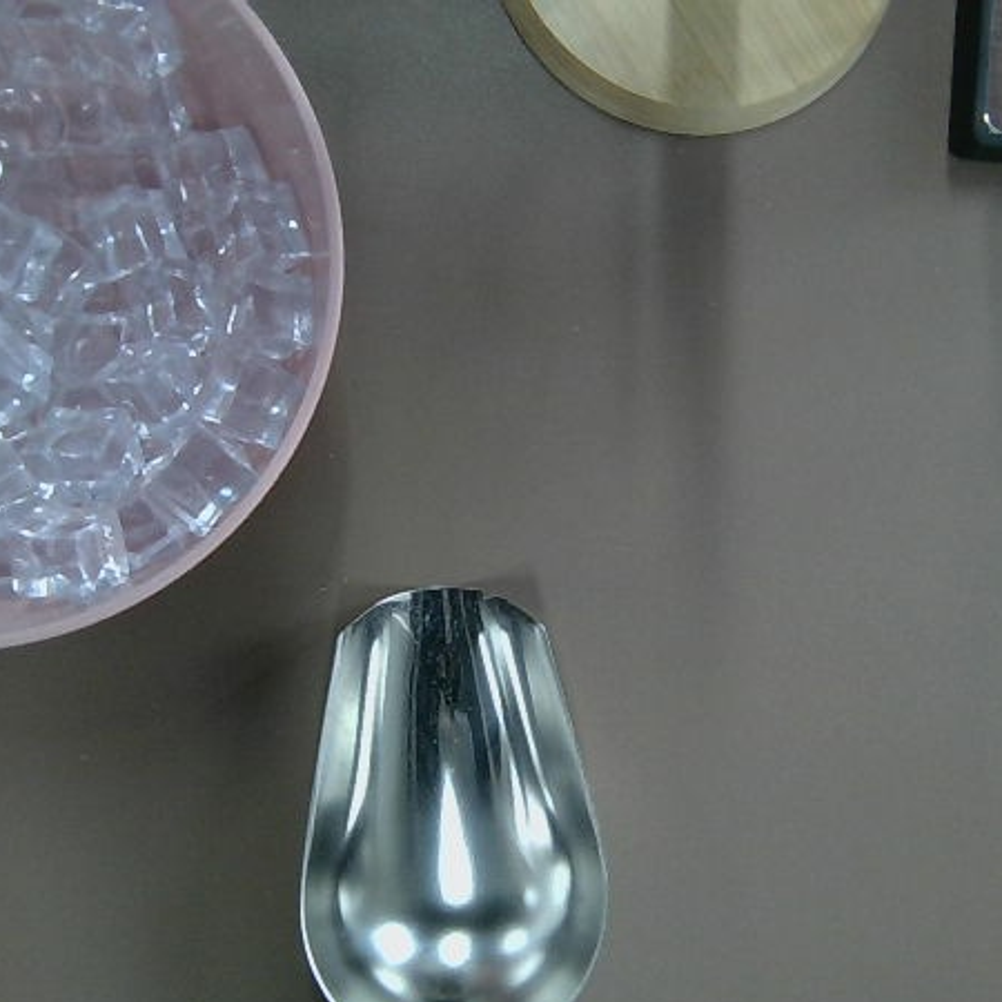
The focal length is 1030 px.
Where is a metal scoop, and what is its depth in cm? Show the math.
Location: (453, 867)
Endpoints: (308, 827), (595, 827)
Size in pixels = 595 - 308 = 287 px
Physical size: about 9.3 cm
Depth = focal length * physical size / size in pixels = 1030 * 9.3 / 287 = 33.4 cm
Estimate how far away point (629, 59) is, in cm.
36.1
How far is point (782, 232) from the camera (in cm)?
37.6
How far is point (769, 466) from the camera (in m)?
0.38
